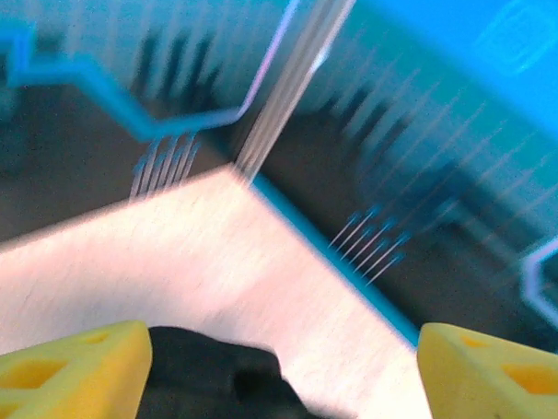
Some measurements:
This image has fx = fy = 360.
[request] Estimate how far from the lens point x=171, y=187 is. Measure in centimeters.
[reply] Seen from the camera, point x=171, y=187 lies at a depth of 66.4 cm.
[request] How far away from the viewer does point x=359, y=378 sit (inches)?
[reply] Measured from the camera, point x=359, y=378 is 22.4 in away.
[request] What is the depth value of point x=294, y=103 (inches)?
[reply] The depth of point x=294, y=103 is 27.3 in.
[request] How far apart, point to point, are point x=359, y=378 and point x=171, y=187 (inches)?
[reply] The 3D distance between point x=359, y=378 and point x=171, y=187 comes to 18.1 in.
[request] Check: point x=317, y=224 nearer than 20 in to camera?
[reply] no
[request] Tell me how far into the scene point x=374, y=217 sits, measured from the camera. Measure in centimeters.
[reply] In camera coordinates, point x=374, y=217 has a depth of 68.0 cm.
